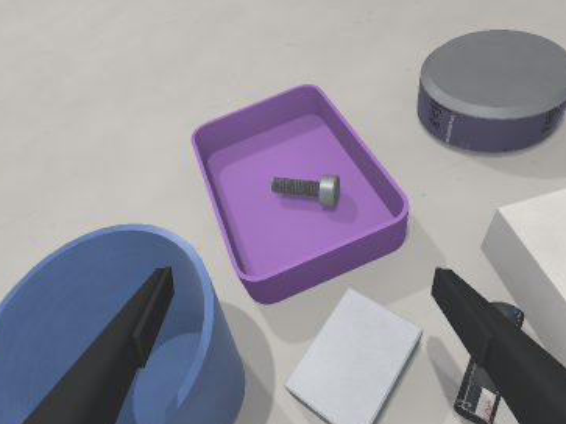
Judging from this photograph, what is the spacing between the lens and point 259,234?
228mm

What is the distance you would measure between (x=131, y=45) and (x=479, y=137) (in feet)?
1.192

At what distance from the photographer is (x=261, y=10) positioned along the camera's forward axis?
40.3 centimetres

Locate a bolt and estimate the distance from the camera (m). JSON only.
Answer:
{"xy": [309, 189], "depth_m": 0.226}

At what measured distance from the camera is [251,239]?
22.7 centimetres

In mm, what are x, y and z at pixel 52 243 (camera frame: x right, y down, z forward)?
(-159, 22, 260)

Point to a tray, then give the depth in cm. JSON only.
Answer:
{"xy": [287, 220], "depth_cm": 23.1}

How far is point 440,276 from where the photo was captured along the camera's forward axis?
0.383 feet

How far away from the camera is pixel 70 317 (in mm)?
156

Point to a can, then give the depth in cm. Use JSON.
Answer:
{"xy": [496, 91], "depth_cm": 21.6}

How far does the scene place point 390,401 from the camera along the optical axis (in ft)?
0.547

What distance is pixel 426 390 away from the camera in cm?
16.7

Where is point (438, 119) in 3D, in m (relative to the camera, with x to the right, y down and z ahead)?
(0.095, -0.056, 0.234)

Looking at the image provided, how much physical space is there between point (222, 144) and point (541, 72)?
20.2cm

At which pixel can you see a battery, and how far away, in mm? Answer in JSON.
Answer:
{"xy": [477, 384], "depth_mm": 152}

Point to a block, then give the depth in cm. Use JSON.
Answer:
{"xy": [354, 365], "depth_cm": 15.6}

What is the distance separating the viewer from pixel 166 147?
299 millimetres

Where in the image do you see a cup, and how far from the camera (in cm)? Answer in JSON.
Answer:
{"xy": [75, 317], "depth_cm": 15.7}
